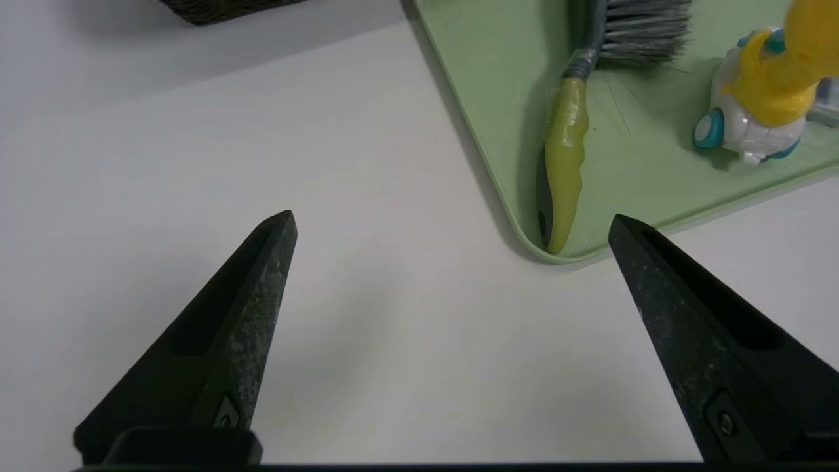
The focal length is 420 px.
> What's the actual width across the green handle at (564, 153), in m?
0.026 meters
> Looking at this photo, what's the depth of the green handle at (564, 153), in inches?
10.5 inches
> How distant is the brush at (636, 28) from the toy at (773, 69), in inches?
3.3 inches
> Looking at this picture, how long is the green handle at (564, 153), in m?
0.117 meters
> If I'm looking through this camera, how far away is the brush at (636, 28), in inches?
11.3 inches
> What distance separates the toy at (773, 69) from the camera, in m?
0.251 meters
